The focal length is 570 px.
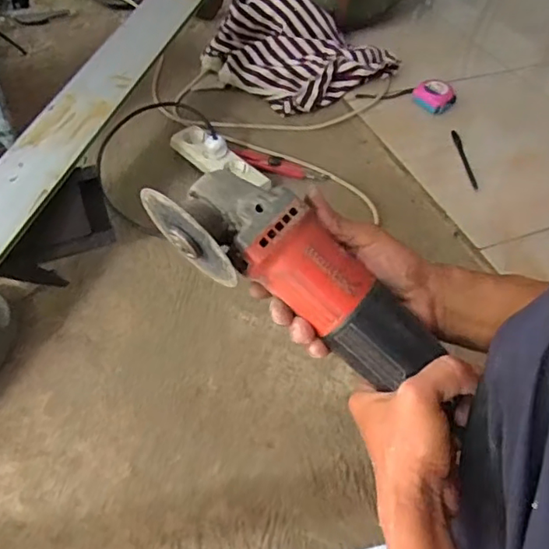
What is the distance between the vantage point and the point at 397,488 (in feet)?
1.231

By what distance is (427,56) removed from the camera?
1.289 meters

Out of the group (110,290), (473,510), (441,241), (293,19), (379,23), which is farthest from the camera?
(379,23)

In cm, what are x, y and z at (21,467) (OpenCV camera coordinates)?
(-27.6, 21.0, 62.3)

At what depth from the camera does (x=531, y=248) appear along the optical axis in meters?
0.876

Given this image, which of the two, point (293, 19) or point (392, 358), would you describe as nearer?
point (392, 358)

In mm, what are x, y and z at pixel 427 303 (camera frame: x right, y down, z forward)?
(118, 22, 445)

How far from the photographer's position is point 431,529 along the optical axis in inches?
14.27

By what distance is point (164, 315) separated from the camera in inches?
29.83

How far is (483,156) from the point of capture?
39.41 inches

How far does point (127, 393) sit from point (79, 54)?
0.800m

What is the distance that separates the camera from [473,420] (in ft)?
1.365

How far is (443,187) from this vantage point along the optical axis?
930 mm

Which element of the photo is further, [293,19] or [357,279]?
[293,19]

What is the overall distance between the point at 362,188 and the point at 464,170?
0.595 feet

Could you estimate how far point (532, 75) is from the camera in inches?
48.84

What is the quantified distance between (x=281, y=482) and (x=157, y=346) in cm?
22.7

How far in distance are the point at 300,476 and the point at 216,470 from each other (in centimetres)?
9.3

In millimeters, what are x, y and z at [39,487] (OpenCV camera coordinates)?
(-251, 226, 611)

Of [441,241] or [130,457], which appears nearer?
[130,457]

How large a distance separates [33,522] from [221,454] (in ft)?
0.662

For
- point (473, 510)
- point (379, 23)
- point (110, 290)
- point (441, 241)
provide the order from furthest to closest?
point (379, 23) > point (441, 241) > point (110, 290) > point (473, 510)

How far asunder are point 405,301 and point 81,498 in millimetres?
405
